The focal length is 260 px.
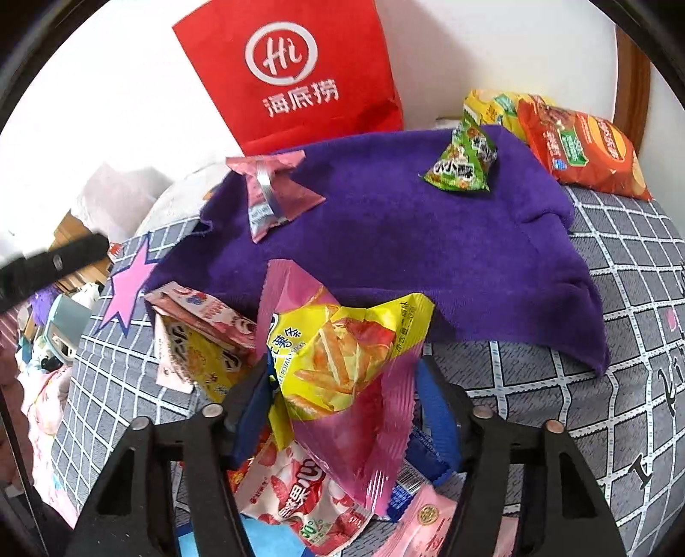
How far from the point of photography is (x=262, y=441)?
128 millimetres

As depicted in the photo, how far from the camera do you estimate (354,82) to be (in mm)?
228

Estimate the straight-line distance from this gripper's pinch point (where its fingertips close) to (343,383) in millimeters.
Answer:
37

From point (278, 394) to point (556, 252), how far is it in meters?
0.18

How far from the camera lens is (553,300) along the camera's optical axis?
112 millimetres

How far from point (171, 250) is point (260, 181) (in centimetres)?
10.9

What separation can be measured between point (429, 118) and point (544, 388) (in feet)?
1.28

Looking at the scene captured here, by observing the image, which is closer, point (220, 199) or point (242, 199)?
point (220, 199)

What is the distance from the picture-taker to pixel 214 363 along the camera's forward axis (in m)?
0.14

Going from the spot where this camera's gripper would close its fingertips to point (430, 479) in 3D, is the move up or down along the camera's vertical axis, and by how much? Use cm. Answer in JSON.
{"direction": "down", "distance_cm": 5.9}

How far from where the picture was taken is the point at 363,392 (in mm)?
97

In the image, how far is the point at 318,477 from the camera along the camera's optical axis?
11.2cm

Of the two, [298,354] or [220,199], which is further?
[220,199]

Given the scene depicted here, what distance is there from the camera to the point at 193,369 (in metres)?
0.14

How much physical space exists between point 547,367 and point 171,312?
230 mm

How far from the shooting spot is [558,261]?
13.0cm

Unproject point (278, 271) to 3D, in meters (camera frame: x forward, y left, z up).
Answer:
(0.144, 0.039, 0.011)

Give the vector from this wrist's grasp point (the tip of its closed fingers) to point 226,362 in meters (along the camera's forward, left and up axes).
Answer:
(0.019, 0.077, -0.008)

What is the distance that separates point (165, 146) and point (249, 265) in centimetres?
44.7

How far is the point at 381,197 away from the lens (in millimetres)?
232

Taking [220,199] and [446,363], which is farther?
[220,199]

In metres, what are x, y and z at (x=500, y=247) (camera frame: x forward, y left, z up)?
(0.173, -0.115, 0.034)

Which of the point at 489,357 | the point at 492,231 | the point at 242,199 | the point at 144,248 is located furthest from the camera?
the point at 144,248

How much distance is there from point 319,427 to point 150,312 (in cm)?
20.7

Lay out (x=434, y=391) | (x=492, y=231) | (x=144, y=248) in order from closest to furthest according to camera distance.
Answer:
(x=434, y=391) < (x=492, y=231) < (x=144, y=248)

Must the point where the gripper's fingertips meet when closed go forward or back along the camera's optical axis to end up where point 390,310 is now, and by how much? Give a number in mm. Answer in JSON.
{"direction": "back", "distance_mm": 19}

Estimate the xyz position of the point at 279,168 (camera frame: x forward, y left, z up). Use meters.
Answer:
(0.225, 0.065, 0.117)
